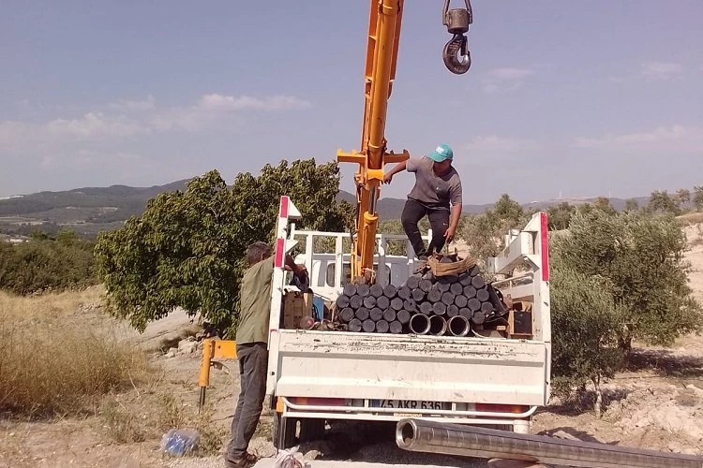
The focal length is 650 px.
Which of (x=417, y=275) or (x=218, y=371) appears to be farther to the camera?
(x=218, y=371)

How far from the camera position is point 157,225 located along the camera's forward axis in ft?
43.4

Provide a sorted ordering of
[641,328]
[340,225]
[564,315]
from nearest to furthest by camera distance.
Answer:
[564,315] < [641,328] < [340,225]

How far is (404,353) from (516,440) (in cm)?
128

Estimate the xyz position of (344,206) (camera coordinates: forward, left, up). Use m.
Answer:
(15.26, 0.16, 0.65)

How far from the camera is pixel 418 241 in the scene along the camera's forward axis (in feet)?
24.7

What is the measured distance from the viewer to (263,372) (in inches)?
237

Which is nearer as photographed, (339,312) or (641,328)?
(339,312)

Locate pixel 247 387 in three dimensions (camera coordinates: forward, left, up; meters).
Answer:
(5.93, 0.94, -1.41)

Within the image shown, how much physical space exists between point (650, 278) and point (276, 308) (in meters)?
8.41

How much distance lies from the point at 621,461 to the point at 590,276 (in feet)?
24.3

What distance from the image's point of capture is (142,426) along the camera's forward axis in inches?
277

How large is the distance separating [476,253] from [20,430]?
20757 millimetres

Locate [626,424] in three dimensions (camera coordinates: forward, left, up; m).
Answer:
(8.02, -3.39, -2.35)

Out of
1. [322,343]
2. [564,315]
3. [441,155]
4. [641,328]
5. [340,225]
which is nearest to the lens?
[322,343]

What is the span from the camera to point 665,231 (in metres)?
11.5

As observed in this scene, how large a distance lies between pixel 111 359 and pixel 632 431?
698 cm

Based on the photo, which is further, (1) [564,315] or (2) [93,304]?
(2) [93,304]

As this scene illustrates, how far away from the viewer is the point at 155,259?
13.6 meters

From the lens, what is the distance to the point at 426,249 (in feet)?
25.6

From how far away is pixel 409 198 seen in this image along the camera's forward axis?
7340 mm

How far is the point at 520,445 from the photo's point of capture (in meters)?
4.46

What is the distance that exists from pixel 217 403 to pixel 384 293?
175 inches
